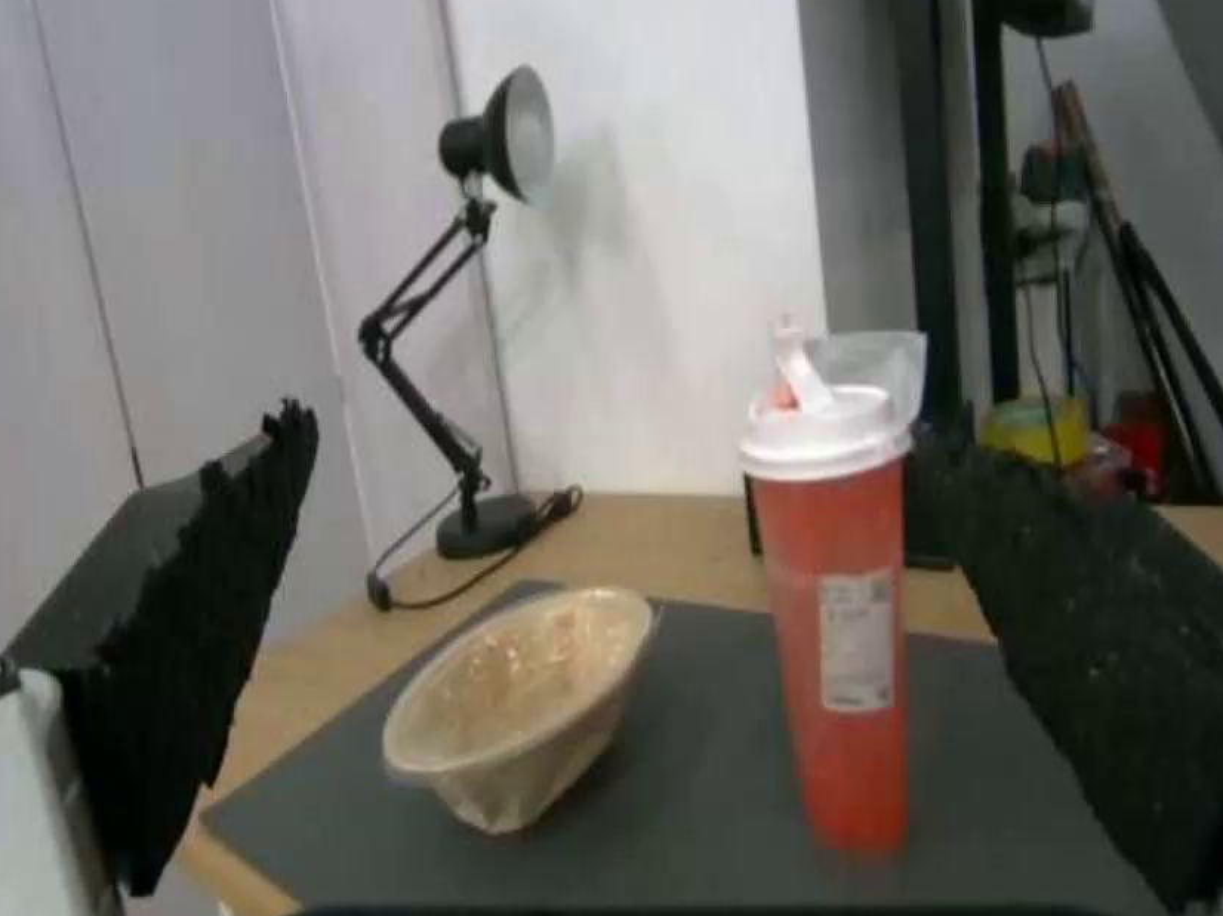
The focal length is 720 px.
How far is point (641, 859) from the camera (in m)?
0.439
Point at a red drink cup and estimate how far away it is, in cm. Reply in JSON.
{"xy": [822, 466], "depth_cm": 35.6}
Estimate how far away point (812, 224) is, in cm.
83.9
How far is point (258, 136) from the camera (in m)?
1.303
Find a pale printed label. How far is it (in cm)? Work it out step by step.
Pixel: (858, 603)
Opposite edges: (821, 641), (894, 640)
Apparent size = √((894 - 821)² + (641 - 640)²) = 73 px
Actual size ≈ 3.8 cm
Depth = focal length × actual size / apparent size = 720 × 3.8 / 73 = 37.5 cm
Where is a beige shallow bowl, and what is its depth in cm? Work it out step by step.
Pixel: (511, 711)
Opposite edges: (437, 792), (621, 589)
Apparent size = √((621 - 437)² + (792 - 589)²) = 274 px
Actual size ≈ 19.4 cm
Depth = focal length × actual size / apparent size = 720 × 19.4 / 274 = 51.0 cm
